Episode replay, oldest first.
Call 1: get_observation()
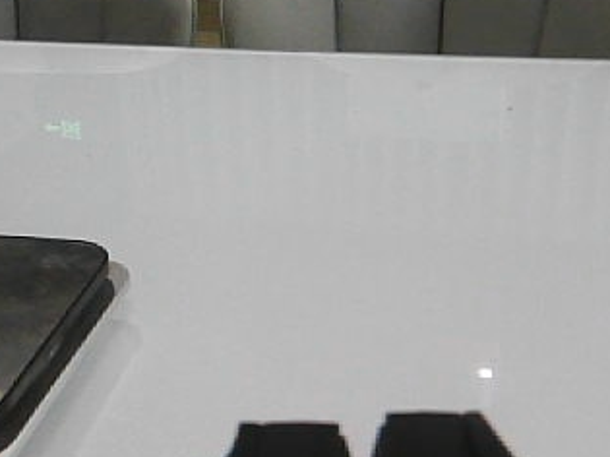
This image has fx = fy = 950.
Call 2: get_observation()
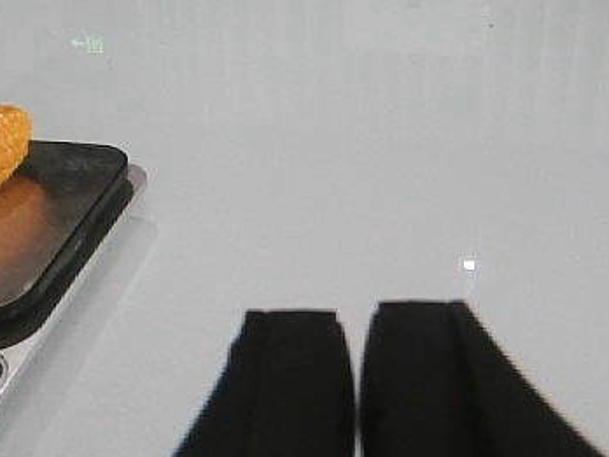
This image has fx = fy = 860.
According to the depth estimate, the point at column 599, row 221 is 18.3 inches from the camera.
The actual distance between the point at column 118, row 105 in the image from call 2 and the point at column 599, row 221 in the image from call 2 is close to 13.0 inches.
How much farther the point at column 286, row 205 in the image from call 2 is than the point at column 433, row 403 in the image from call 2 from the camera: 15.3 inches.
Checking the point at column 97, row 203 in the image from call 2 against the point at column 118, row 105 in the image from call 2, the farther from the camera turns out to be the point at column 118, row 105 in the image from call 2.
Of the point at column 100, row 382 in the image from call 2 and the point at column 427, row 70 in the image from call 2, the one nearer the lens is the point at column 100, row 382 in the image from call 2.
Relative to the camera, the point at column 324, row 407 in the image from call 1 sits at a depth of 16.2 inches.
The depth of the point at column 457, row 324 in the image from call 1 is 18.4 inches.
